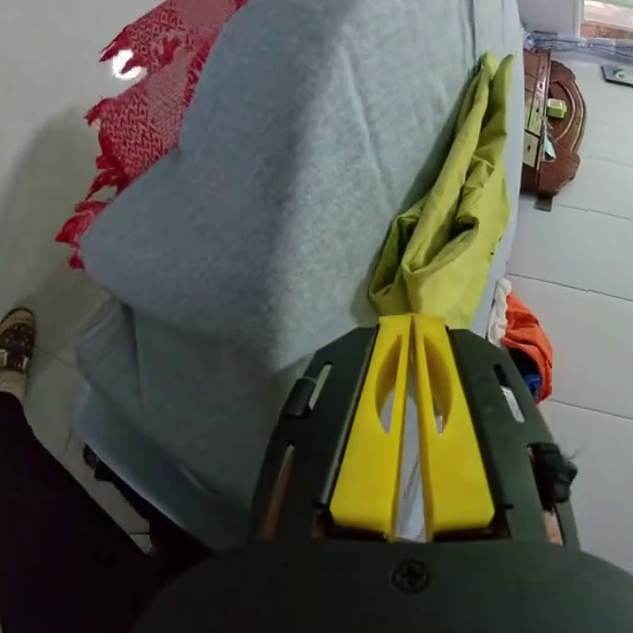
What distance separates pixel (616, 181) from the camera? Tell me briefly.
From the viewpoint of this photo, pixel (616, 181) is 1.558 m away.
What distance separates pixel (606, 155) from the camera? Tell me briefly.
From the viewpoint of this photo, pixel (606, 155) is 1.671 m away.
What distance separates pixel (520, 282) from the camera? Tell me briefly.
From the viewpoint of this photo, pixel (520, 282) is 1.604 m away.
